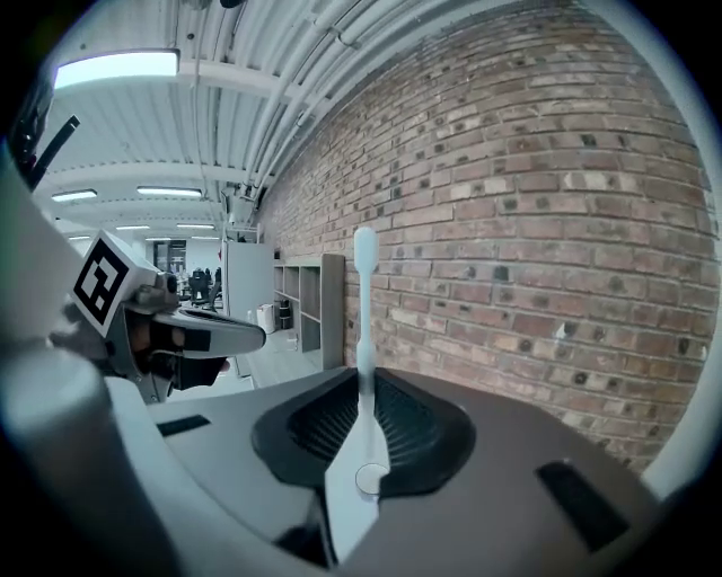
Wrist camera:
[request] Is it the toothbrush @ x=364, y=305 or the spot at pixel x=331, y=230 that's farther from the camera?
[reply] I think the spot at pixel x=331, y=230.
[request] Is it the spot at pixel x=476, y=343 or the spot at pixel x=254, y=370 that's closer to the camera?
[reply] That's the spot at pixel x=476, y=343.
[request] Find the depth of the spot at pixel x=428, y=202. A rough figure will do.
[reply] It's about 50 centimetres away.
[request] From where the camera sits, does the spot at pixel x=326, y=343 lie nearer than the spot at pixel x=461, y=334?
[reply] No
